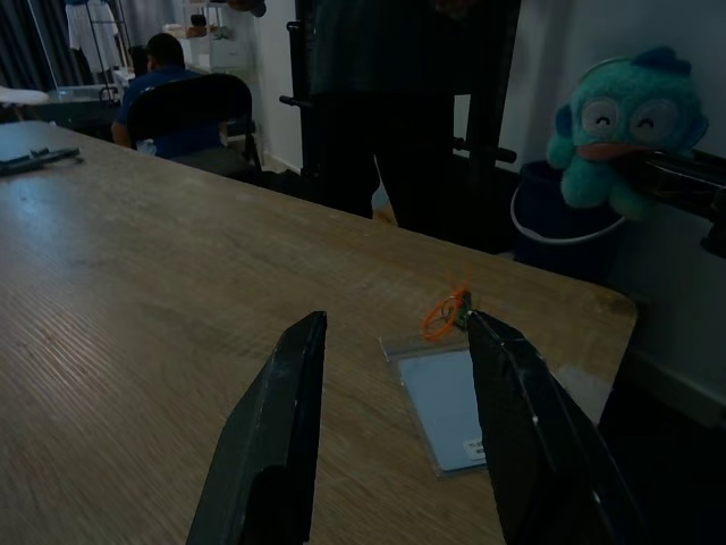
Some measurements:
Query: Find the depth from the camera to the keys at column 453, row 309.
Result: Roughly 35.4 centimetres.
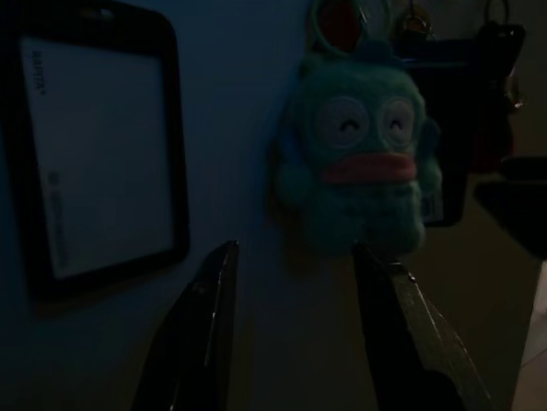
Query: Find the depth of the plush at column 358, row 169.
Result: Roughly 17.5 centimetres.
